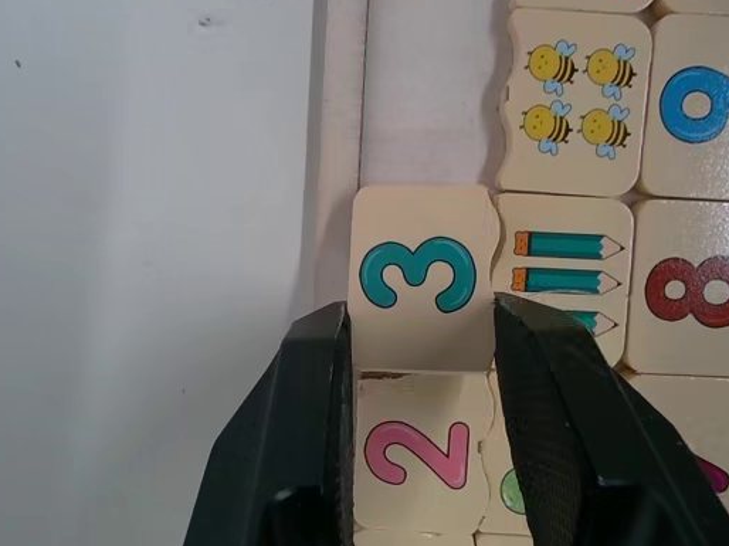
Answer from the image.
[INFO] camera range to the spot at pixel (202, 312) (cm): 11.9
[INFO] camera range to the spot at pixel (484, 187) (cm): 11.0
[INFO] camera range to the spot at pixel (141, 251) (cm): 11.8
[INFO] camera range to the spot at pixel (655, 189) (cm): 11.2
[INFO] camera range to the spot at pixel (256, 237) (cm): 11.7
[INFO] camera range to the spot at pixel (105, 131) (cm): 11.6
